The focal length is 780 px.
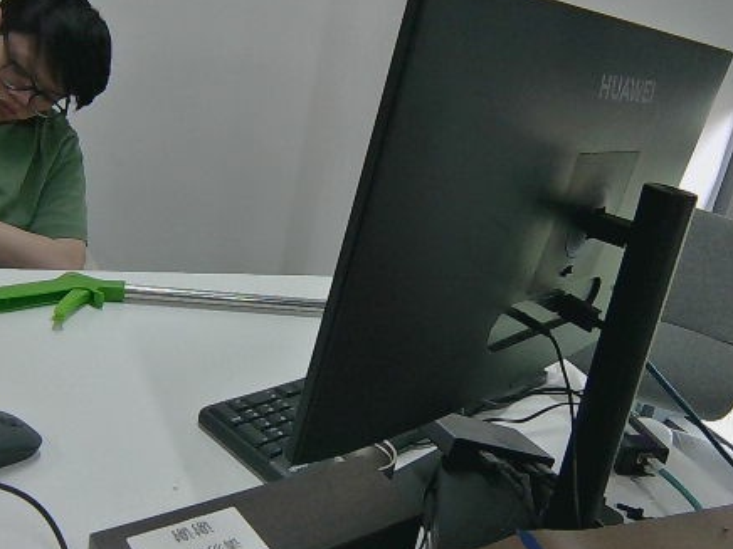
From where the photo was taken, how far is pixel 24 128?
137.1 cm

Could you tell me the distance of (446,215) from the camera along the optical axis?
48.7 cm

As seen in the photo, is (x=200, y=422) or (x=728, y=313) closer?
(x=200, y=422)

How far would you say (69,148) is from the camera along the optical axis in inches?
56.00

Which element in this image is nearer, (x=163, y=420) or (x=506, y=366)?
(x=506, y=366)

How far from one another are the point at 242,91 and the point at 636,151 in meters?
1.80

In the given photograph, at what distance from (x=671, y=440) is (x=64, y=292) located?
2.405ft

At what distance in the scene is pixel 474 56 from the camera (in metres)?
0.44

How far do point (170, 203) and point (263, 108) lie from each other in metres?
0.40

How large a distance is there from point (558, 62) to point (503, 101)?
0.06 metres

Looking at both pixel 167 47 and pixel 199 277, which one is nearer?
pixel 199 277

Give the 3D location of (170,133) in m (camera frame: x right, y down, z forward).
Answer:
(-0.567, -0.410, 2.262)

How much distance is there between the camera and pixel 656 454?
31.94 inches

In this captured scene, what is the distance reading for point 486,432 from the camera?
749 mm

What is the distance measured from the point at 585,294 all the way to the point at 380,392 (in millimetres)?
277

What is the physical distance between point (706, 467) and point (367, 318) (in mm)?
593

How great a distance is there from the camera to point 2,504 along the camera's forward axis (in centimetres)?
61.5

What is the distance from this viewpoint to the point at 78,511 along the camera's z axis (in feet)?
2.05

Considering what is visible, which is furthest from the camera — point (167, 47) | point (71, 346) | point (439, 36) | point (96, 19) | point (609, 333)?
point (167, 47)

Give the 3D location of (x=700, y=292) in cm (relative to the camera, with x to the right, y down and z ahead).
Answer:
(70.3, 3.9, 161.9)

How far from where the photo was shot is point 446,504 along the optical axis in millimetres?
654

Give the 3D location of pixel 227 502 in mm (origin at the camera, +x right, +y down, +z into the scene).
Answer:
(-99, 163, 563)

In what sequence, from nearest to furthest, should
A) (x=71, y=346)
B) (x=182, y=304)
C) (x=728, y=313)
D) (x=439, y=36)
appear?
(x=439, y=36)
(x=71, y=346)
(x=182, y=304)
(x=728, y=313)
